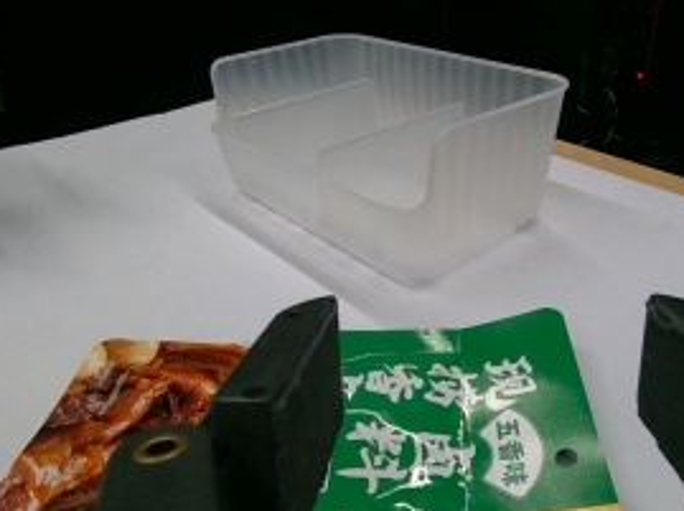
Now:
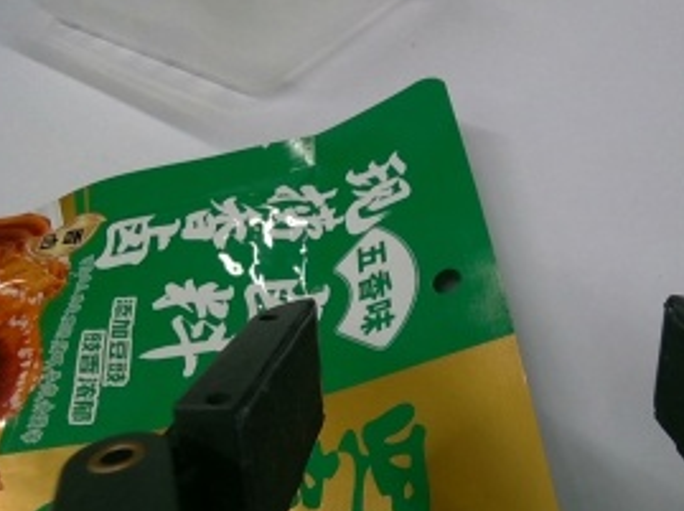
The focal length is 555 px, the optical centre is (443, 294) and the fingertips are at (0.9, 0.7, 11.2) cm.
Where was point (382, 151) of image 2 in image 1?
[513, 353]
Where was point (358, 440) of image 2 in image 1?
out of view
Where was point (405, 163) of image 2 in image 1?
[531, 366]
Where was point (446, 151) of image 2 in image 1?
[563, 363]
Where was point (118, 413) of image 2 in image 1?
out of view
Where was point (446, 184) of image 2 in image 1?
[563, 387]
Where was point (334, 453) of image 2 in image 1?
out of view
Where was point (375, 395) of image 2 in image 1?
out of view
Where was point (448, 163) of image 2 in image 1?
[565, 373]
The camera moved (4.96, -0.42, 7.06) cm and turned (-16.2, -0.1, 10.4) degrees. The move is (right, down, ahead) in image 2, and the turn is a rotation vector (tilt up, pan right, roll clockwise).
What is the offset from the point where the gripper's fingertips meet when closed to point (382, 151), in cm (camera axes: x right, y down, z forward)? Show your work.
Match in image 1: (513, 353)
Lens distortion: small
Corrected for the turn = (513, 353) rotated by (16.2, 0.1, -10.4) degrees = (510, 182)
Parallax in x = 510 - 382 = 128 px
Pixels from centre = 510 - 443 = 67 px
Depth = (focal length * move right - pixels from centre * move ahead) / parallax = (555 * 4.96 - 67 * 7.06) / 128 = (2752.8 - 473.02) / 128 = 2279.78 / 128 = 17.8 cm
Right of the camera = (x - centre x) * depth / focal length = (382 - 443) * 17.8 / 555 = -2.0 cm
Down from the camera = (y - centre y) * depth / focal length = (151 - 294) * 17.8 / 555 = -4.6 cm
Offset = (right, down, depth) - fingertips = (-2.0, -4.6, 17.8) - (0.9, 0.7, 11.2) = (-2.9, -5.3, 6.6) cm
Between the fingers? no
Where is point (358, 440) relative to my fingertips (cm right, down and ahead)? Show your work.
Match in image 1: out of view, so can't triangulate
Depth ≈ 12.2 cm
Right of the camera = (x - centre x) * depth / focal length = (358 - 443) * 12.2 / 555 = -1.9 cm
Down from the camera = (y - centre y) * depth / focal length = (440 - 294) * 12.2 / 555 = 3.2 cm
Offset = (right, down, depth) - fingertips = (-1.9, 3.2, 12.2) - (0.9, 0.7, 11.2) = (-2.8, 2.5, 1.0) cm
Between the fingers? no
